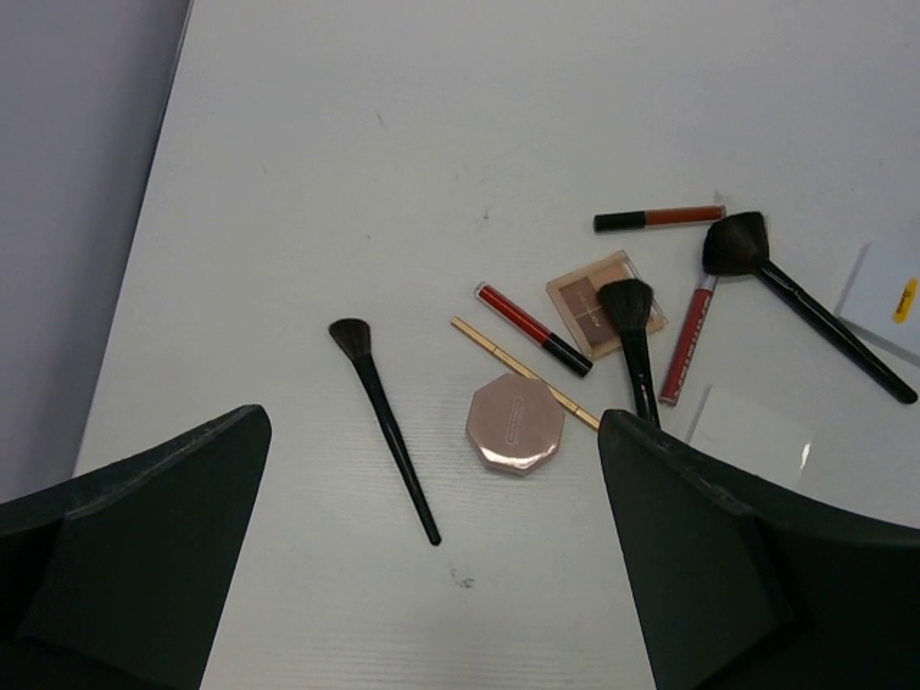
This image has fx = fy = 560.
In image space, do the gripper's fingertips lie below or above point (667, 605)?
In the image, the gripper's fingertips are above point (667, 605).
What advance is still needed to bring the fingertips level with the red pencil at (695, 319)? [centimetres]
Approximately 19.8 centimetres.
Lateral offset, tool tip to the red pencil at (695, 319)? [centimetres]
Best guess: 18.0 centimetres to the right.
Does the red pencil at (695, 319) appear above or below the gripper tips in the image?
In the image, the red pencil at (695, 319) is above the gripper tips.
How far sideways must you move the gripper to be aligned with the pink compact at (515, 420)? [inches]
1.8 inches to the right, more or less.
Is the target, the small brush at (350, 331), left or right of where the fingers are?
Should be left.
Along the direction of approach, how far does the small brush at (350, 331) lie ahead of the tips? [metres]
0.193 metres ahead.
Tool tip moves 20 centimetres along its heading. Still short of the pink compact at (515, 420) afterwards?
No
